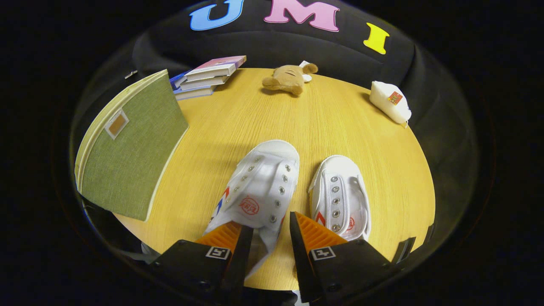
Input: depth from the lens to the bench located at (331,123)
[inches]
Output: ~11.8 inches.
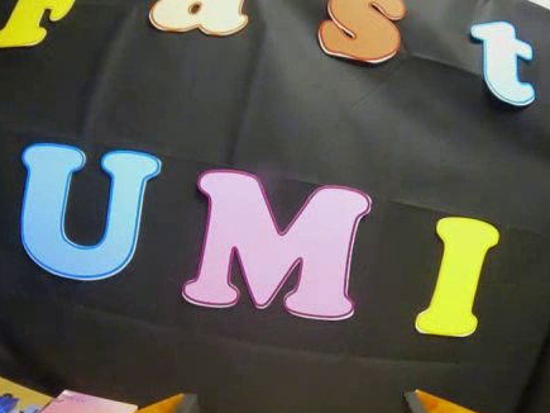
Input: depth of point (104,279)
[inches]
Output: ~32.3 inches.
